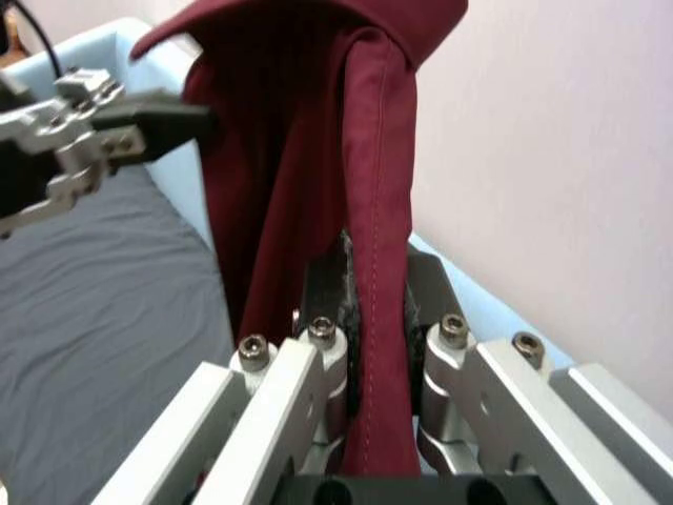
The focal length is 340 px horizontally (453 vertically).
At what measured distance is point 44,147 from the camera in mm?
184

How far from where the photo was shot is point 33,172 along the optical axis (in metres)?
0.188

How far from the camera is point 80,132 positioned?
0.625 feet

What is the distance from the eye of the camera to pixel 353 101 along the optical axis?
11.7cm

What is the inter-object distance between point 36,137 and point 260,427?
20.1 cm

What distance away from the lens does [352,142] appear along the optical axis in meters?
0.114

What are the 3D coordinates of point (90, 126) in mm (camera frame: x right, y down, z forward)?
(-139, -55, 193)

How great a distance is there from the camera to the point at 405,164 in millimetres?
115

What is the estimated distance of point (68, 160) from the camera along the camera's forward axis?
191 millimetres

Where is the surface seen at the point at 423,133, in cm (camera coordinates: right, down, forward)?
(18.4, -18.6, 69.5)

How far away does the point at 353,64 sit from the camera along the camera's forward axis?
0.120 m

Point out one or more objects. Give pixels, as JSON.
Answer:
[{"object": "grey seat cushion", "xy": [95, 316]}]
